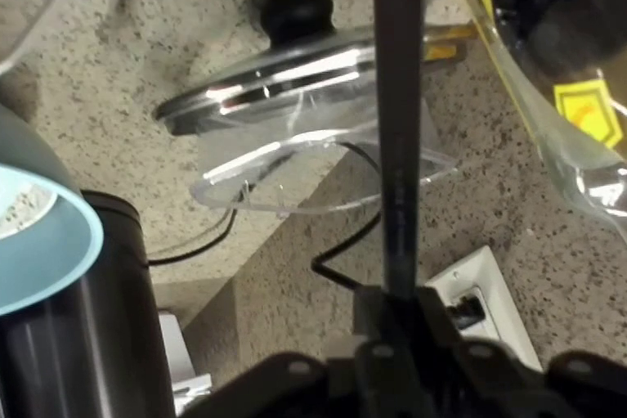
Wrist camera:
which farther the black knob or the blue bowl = The blue bowl.
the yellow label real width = 0.016 meters.
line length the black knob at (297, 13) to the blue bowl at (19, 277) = 0.250 meters.
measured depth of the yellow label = 0.193 meters.
